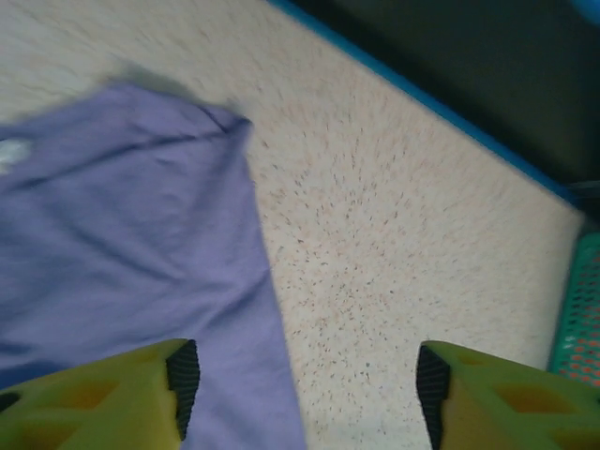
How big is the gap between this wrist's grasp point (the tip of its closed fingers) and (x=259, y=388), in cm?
21.0

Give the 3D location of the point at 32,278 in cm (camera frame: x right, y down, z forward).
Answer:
(-15.6, 3.2, 21.0)

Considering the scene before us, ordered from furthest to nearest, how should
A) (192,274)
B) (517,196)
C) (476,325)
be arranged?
(517,196) > (476,325) > (192,274)

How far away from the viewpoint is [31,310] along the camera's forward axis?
210mm

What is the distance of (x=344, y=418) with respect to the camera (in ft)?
1.04

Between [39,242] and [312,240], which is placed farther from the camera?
[312,240]

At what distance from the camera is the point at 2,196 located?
0.20 meters

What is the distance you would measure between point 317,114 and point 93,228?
187mm

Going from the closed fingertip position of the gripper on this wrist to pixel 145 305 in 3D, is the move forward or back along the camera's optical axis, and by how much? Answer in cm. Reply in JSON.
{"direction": "forward", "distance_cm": 14.7}

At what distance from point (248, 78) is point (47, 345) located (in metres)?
0.22

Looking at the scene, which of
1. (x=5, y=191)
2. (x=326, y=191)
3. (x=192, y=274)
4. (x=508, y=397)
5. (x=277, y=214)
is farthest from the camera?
(x=326, y=191)

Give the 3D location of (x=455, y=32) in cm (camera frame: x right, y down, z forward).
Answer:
(12.3, -15.2, 28.7)

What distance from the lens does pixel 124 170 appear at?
0.765ft

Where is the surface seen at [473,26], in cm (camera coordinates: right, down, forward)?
(13.3, -15.2, 27.7)

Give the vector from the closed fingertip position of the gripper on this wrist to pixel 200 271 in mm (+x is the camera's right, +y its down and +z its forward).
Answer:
(-72, -1, 164)

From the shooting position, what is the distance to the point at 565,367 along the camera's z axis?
17.56 inches

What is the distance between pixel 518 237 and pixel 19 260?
483mm

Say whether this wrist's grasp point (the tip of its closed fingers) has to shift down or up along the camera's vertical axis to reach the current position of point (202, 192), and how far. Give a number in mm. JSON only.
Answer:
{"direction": "up", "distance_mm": 57}

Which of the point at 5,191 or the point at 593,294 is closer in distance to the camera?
the point at 5,191

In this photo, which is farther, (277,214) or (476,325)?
(476,325)

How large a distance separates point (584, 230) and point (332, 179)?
1.405ft

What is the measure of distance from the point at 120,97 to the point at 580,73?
0.35m

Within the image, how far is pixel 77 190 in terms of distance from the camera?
0.22 metres

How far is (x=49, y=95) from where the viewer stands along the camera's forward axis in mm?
214

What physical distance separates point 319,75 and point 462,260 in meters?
0.24

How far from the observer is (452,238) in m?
0.38

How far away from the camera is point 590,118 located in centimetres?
34.4
